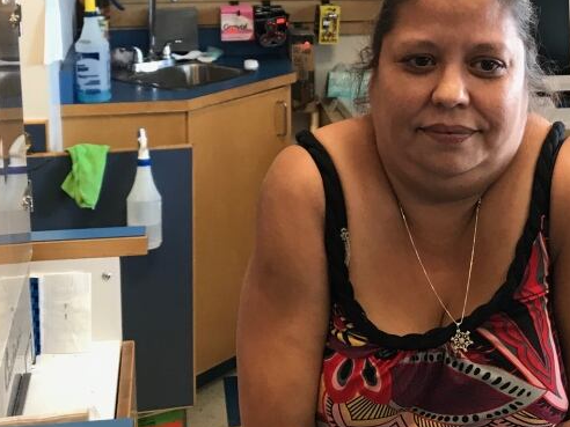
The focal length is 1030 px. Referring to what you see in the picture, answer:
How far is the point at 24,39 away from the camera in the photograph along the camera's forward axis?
9.77 ft

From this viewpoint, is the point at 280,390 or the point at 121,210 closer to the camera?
the point at 280,390

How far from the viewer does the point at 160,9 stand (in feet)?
13.5

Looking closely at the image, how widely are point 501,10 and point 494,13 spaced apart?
0.01m

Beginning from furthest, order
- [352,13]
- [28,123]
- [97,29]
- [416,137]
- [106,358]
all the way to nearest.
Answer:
[352,13], [97,29], [28,123], [106,358], [416,137]

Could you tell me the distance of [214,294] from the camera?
3.63 metres

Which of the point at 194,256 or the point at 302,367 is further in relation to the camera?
the point at 194,256

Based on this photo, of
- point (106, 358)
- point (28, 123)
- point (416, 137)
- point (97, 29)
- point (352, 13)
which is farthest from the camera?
point (352, 13)

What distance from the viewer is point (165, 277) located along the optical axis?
124 inches

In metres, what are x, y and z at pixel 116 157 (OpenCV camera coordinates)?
(-0.50, -0.16, 3.07)

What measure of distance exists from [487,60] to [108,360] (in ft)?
3.79

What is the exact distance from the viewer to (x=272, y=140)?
3.80 meters

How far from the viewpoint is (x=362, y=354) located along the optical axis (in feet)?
4.33

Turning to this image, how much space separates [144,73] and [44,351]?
6.54 feet

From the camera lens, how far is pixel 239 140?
144 inches

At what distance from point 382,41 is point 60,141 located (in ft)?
7.23

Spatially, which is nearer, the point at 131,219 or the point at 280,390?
the point at 280,390

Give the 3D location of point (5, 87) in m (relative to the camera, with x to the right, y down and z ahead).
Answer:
(-0.50, -0.23, 1.86)

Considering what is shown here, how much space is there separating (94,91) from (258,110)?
60 cm

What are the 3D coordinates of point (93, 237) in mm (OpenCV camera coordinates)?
(-404, 51, 2196)

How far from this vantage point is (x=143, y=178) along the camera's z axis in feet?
9.92

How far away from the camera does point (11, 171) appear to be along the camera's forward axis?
191 cm

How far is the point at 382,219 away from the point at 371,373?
20 cm
